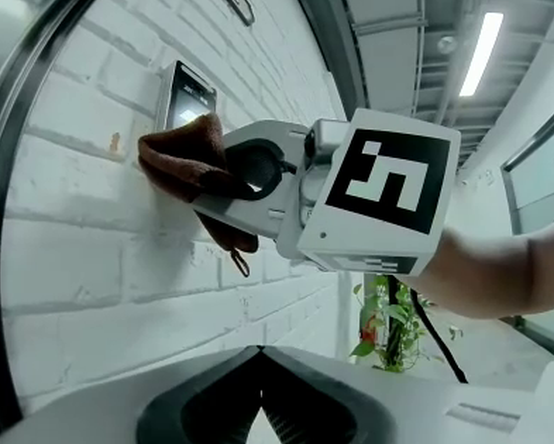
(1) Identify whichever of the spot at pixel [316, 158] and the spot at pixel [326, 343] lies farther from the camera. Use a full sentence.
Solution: Of the spot at pixel [316, 158] and the spot at pixel [326, 343], the one with the larger depth is the spot at pixel [326, 343].
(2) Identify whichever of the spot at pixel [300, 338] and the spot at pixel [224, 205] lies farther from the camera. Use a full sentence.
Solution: Of the spot at pixel [300, 338] and the spot at pixel [224, 205], the one with the larger depth is the spot at pixel [300, 338].
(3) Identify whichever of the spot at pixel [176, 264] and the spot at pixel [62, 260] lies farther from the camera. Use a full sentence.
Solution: Of the spot at pixel [176, 264] and the spot at pixel [62, 260], the one with the larger depth is the spot at pixel [176, 264].
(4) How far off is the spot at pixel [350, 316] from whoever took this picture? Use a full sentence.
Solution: The spot at pixel [350, 316] appears at a camera distance of 142 centimeters.
